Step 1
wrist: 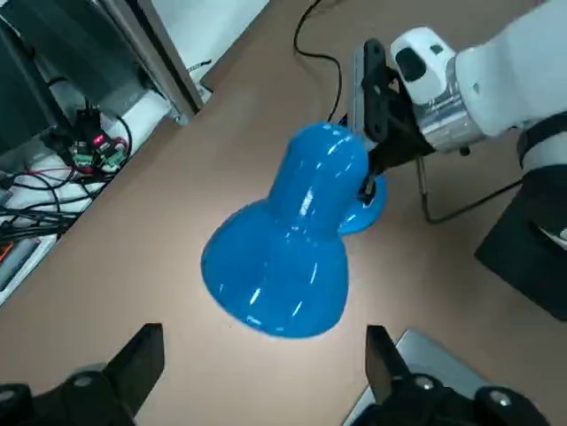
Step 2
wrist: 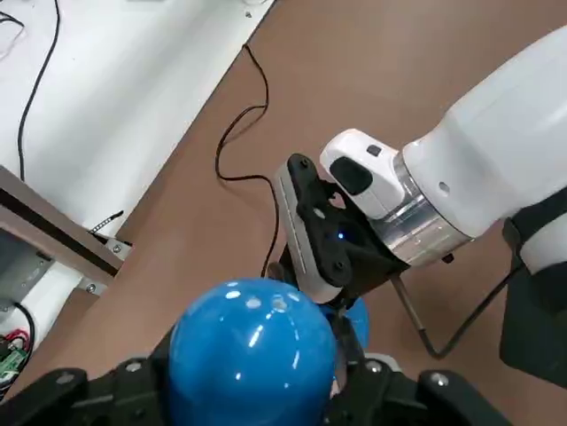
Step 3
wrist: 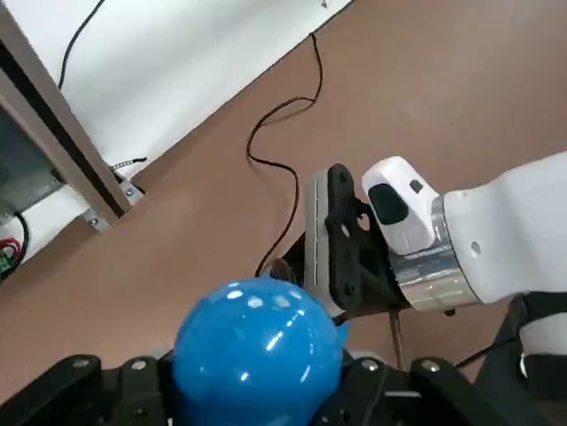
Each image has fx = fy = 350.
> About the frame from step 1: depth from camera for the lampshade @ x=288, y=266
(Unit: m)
0.227
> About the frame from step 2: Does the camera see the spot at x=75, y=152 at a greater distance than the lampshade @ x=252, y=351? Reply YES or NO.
YES
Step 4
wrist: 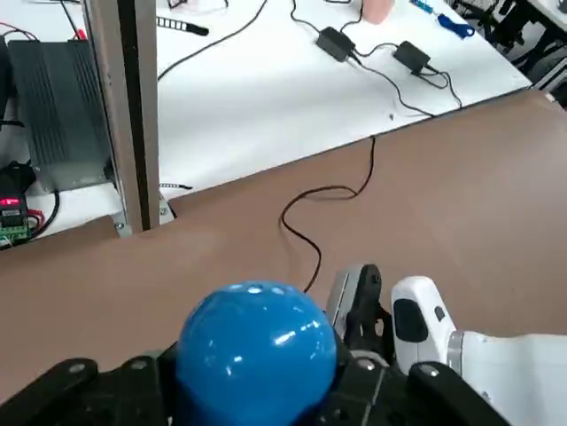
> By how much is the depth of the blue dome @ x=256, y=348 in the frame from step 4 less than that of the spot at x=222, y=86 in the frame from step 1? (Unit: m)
0.475
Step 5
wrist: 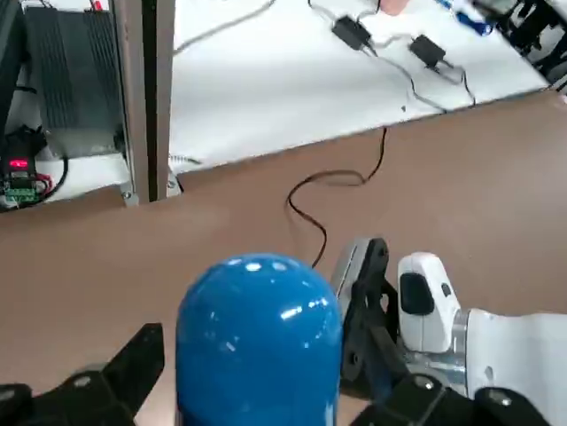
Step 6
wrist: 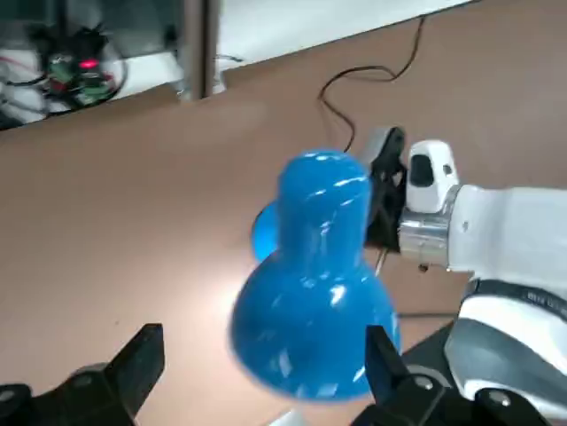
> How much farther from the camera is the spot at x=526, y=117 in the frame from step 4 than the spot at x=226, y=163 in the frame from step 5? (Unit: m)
0.412
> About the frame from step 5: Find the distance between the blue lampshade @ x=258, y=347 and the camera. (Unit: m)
0.111
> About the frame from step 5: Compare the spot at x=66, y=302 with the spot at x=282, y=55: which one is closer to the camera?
spot at x=66, y=302
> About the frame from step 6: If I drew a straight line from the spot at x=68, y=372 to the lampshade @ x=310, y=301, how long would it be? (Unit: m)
0.392
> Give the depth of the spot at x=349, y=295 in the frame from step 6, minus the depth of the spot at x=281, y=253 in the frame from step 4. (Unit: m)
-0.323
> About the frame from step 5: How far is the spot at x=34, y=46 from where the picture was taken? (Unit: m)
0.483
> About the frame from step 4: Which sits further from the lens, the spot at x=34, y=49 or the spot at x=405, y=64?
spot at x=405, y=64
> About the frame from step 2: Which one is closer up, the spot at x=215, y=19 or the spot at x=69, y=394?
spot at x=69, y=394
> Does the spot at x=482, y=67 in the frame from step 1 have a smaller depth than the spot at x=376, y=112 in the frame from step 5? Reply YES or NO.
YES
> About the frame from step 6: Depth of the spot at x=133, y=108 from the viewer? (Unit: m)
0.507
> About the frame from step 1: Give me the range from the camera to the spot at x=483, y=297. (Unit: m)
0.511
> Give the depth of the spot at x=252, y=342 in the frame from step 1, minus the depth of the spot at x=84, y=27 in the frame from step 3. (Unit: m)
-0.092
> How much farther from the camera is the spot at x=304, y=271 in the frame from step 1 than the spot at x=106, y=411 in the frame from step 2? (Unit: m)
0.147
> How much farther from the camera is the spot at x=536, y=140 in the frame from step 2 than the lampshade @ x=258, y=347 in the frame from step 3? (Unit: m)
0.095
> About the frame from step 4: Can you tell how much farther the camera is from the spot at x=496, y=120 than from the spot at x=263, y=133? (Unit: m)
0.261
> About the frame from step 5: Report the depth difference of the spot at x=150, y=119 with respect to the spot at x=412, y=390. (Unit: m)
0.239
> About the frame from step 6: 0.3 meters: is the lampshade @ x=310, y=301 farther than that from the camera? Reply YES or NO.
NO
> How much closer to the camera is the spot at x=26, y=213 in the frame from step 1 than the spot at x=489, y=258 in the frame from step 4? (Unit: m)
0.097
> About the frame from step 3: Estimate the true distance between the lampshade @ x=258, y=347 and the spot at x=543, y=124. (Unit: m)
0.747
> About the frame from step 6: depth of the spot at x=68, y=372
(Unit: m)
0.420
